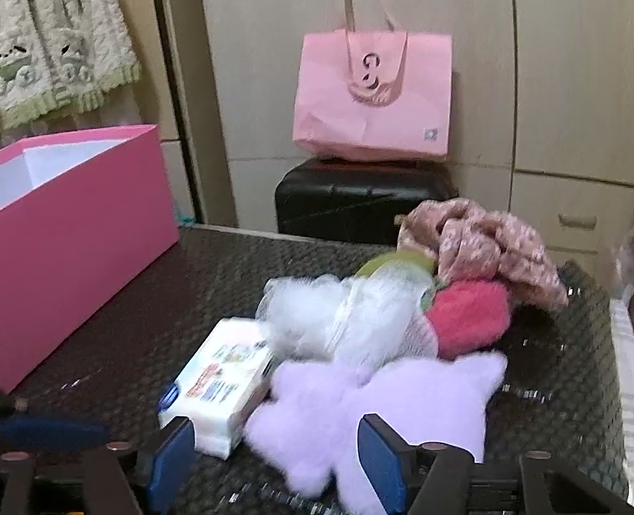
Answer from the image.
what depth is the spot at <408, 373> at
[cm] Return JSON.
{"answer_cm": 19}
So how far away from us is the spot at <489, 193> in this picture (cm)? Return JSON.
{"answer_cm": 107}
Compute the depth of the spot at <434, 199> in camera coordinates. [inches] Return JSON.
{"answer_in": 35}
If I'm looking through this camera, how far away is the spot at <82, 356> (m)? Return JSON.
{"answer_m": 0.29}
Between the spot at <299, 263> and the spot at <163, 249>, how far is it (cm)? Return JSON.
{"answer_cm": 13}
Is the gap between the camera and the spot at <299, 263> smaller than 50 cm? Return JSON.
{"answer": true}
